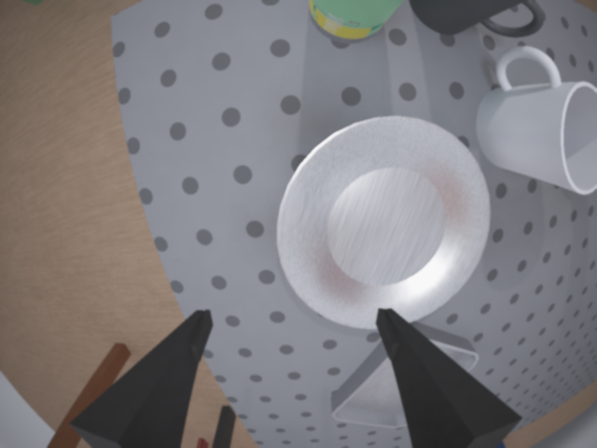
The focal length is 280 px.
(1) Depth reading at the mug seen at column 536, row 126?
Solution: 141 mm.
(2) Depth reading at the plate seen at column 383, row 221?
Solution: 255 mm.
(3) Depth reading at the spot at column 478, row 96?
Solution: 214 mm.
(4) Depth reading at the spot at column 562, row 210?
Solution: 251 mm.
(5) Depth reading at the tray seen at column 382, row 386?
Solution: 341 mm.
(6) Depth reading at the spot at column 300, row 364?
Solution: 326 mm.
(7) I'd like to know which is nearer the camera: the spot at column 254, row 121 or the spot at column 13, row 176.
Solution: The spot at column 254, row 121.
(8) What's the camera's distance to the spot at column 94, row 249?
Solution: 1034 mm.
